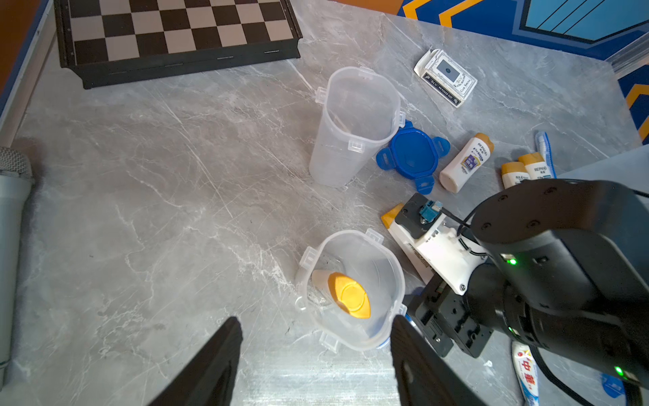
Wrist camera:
Current distance from fingertips to the blue lid near 413,153 in m? -> 0.343 m
